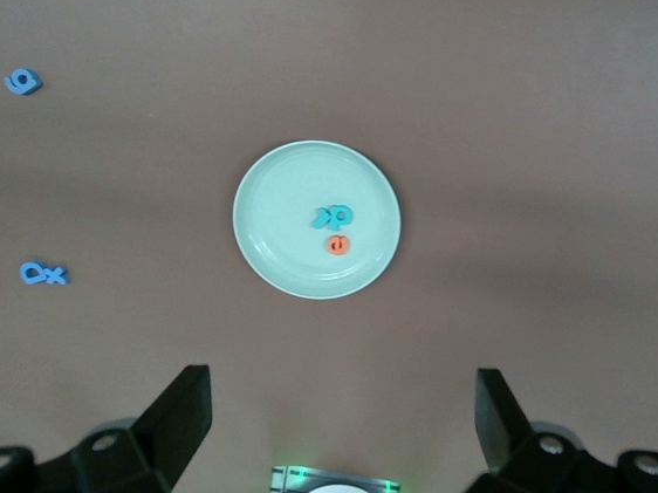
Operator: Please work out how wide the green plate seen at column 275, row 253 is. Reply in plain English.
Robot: I'd say 20.0 cm.
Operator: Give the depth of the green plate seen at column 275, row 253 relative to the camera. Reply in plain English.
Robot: 57.0 cm from the camera.
